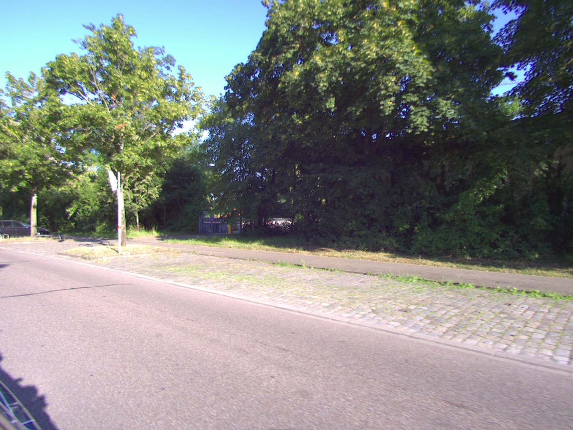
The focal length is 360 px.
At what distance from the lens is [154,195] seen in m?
30.3

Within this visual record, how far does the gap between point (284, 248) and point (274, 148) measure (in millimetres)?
4558

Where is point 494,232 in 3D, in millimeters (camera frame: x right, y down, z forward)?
(7267, 590, 12603)

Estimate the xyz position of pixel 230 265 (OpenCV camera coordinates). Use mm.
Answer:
(-1914, 1680, 12130)

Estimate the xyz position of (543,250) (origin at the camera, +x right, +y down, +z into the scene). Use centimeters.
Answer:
(852, 115, 1196)

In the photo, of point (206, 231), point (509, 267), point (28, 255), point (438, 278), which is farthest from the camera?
point (206, 231)

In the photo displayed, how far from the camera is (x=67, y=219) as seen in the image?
37.1m

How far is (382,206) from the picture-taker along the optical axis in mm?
15216

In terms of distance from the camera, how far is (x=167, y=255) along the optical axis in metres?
15.7

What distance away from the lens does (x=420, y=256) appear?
13300 millimetres

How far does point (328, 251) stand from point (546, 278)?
7.93 meters

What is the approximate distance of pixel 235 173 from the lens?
22.1 meters

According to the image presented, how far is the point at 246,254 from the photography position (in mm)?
15486

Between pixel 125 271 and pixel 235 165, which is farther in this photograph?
pixel 235 165

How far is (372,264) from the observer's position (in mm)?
12101

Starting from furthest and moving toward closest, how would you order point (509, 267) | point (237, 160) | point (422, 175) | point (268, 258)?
point (237, 160) → point (422, 175) → point (268, 258) → point (509, 267)

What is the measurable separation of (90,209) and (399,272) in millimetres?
32770

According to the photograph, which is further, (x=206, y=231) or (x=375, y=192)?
(x=206, y=231)

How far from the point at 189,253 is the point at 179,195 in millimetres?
16769

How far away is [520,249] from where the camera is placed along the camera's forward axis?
39.0 ft

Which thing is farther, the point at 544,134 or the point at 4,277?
the point at 544,134

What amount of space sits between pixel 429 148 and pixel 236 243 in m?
11.2

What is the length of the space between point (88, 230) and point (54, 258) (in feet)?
64.0
